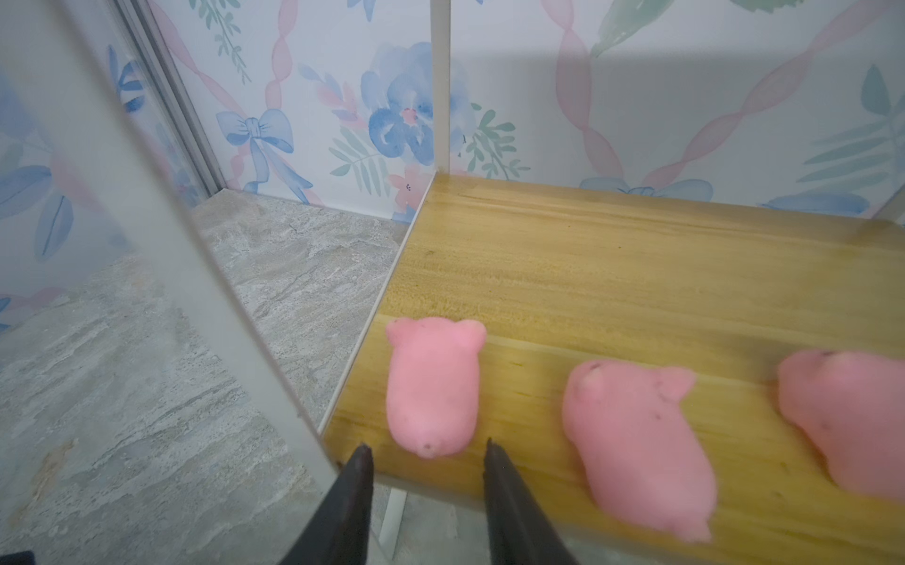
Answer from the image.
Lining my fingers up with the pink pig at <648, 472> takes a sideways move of 5.6 cm to the right.
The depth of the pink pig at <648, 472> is 7.9 cm.
